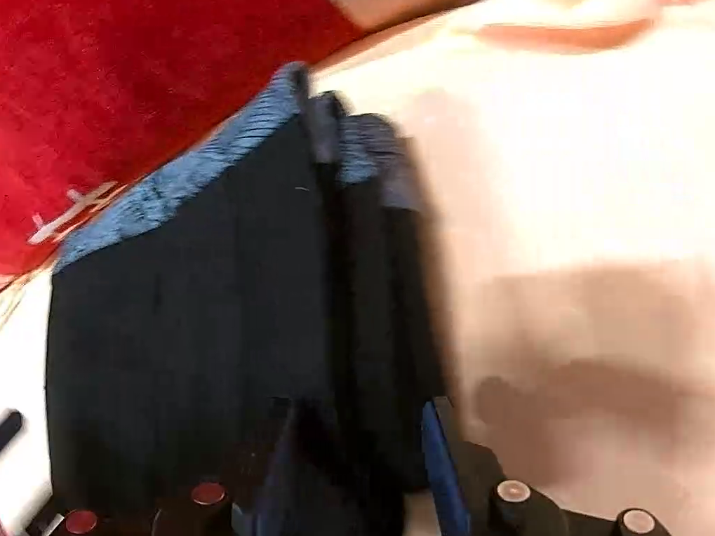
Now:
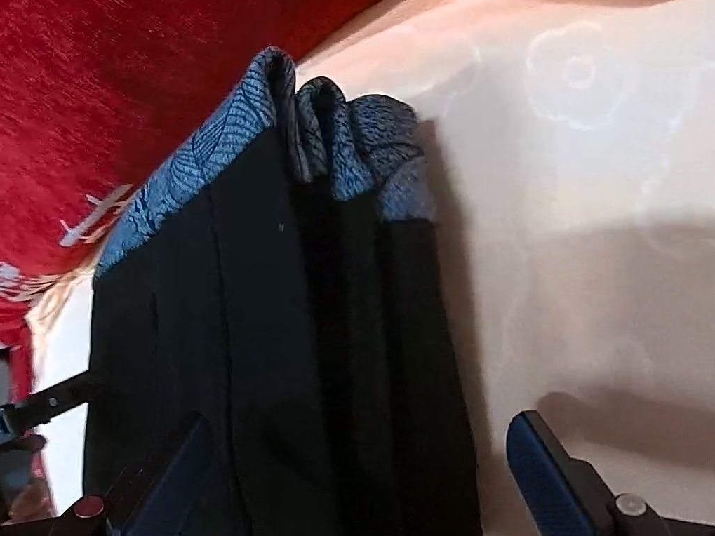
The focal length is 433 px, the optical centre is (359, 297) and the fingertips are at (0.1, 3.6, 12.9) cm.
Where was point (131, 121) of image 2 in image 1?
[133, 120]
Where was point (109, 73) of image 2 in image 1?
[123, 72]
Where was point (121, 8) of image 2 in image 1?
[149, 12]
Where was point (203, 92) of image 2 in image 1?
[209, 100]
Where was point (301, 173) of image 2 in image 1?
[321, 156]
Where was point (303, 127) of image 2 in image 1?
[321, 123]
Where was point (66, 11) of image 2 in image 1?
[93, 7]
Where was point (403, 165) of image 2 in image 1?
[394, 169]
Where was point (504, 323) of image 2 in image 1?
[471, 311]
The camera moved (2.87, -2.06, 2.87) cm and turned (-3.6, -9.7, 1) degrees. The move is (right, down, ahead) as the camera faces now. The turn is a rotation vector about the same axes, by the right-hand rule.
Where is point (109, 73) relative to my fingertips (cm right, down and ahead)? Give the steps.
Same point in image 1: (123, 72)
Lens distortion: noticeable, but triangulation still works here
Corrected for the turn = (123, 72) rotated by (3.6, 9.7, -1) degrees = (201, 58)
Disparity in x = 201 - 109 = 92 px
Pixels from centre = 201 - 359 = -158 px
Depth = (focal length × move right - pixels from centre × move ahead) / disparity = (433 × 2.87 - (-158) × 2.87) / 92 = (1242.71 - (-453.46)) / 92 = 1696.17 / 92 = 18.4 cm
Right of the camera ≈ -13.6 cm
Down from the camera ≈ -12.2 cm
From the fingertips = (right, down, depth) - fingertips = (-13.6, -12.2, 18.4) - (0.1, 3.6, 12.9) = (-13.7, -15.8, 5.5) cm
Is that point where the fingertips would close? no
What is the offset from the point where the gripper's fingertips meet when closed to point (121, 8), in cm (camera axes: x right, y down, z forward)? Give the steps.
Same point in image 1: (149, 12)
Lens distortion: too large to triangulate
Depth ≈ 14.3 cm
Right of the camera ≈ -11.0 cm
Down from the camera ≈ -13.3 cm
From the fingertips = (right, down, depth) - fingertips = (-11.0, -13.3, 14.3) - (0.1, 3.6, 12.9) = (-11.1, -16.9, 1.4) cm
Is that point where the fingertips would close? no
